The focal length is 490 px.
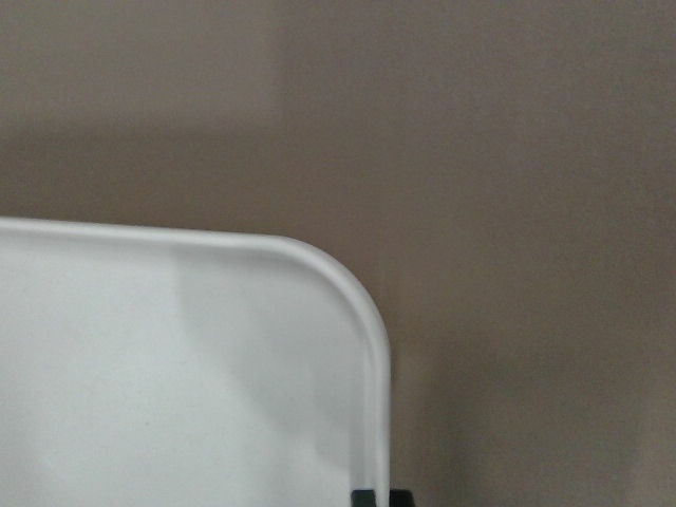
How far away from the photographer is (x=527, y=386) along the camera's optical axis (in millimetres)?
175

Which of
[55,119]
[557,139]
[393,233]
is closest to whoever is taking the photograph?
[557,139]

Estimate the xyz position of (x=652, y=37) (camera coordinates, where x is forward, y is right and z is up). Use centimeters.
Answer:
(13.6, 8.8, 6.0)

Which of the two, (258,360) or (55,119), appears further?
(55,119)

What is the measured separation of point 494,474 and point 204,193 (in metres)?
0.159

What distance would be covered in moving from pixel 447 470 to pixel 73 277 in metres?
0.170

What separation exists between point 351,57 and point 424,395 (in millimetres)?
128

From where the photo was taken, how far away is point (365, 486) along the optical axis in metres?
0.182

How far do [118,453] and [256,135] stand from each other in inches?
5.63

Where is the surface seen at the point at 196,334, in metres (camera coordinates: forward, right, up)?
(0.191, -0.056, -0.032)

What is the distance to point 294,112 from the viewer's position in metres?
0.179

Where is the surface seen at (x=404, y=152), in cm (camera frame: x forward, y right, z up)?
(16.8, 2.2, 3.4)

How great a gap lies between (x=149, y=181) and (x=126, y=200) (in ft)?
0.053

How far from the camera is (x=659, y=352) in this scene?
15.7 centimetres

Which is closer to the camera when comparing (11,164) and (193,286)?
(193,286)

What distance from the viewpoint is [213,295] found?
0.617ft

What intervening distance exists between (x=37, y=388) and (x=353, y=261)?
0.147 meters

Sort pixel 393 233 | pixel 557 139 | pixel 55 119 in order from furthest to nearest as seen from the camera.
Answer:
1. pixel 55 119
2. pixel 393 233
3. pixel 557 139

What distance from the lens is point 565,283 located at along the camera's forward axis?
6.36 inches

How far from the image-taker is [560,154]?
0.499 ft

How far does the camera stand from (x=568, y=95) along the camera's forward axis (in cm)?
14.7

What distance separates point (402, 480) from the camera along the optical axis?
0.201 m

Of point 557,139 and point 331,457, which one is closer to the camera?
point 557,139
